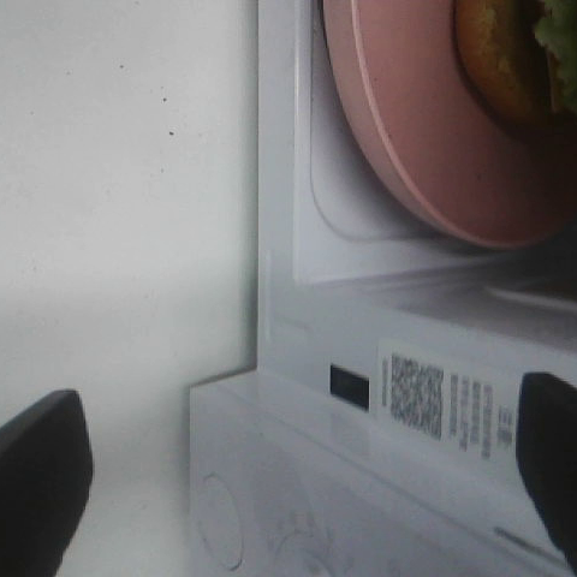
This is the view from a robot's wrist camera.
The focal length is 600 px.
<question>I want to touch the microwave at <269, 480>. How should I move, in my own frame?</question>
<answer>0.3 in to the left, 2.3 in down, 2.1 in forward</answer>
